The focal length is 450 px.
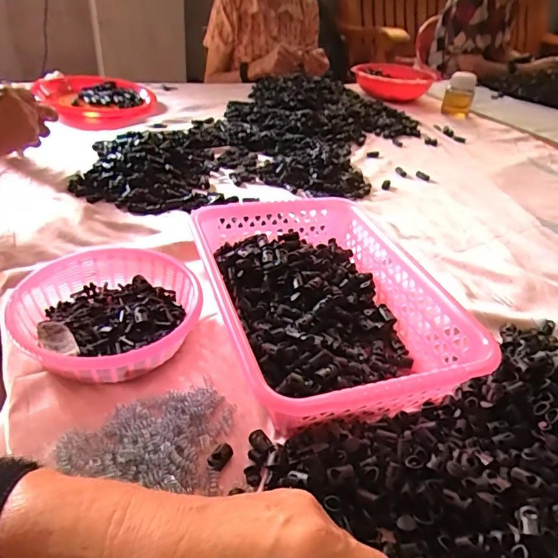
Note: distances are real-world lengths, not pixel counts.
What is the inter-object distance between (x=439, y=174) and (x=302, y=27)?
91.9 cm

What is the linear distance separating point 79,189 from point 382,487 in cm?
59.7

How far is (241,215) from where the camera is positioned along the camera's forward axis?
55.1 cm

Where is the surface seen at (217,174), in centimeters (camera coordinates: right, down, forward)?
(-10.7, -18.0, 78.3)

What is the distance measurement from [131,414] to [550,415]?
1.117 ft

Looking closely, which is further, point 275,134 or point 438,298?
point 275,134

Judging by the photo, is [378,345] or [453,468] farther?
[378,345]

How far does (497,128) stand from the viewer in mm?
1174

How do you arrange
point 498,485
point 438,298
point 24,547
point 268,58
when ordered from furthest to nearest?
point 268,58 → point 438,298 → point 498,485 → point 24,547

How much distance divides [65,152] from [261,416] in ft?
2.008

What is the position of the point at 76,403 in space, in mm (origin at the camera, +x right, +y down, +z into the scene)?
(-172, 106, 387)

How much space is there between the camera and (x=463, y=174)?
35.50 inches

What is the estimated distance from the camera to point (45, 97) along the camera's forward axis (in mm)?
976

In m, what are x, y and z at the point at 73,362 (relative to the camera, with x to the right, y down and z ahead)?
(-0.164, 0.066, 0.362)

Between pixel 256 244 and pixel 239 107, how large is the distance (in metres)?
0.656

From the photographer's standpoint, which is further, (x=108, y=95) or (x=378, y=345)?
(x=108, y=95)

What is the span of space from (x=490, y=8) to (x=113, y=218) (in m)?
1.618

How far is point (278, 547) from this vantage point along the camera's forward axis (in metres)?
0.192

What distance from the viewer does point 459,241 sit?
677mm

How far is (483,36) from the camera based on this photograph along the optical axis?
64.79 inches

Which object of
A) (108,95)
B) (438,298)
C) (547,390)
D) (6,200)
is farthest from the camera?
(108,95)

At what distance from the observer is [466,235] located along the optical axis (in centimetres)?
68.9

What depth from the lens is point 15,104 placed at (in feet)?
1.950
